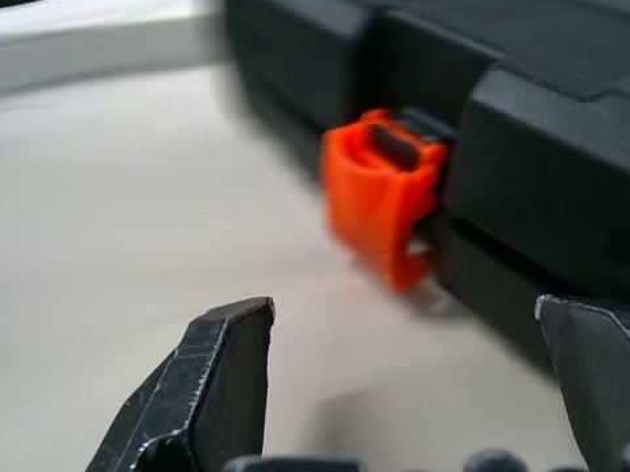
How broad is the latch?
a. 29 millimeters
b. 16 millimeters
a
depth of the latch
a. 62 millimeters
b. 118 millimeters
b
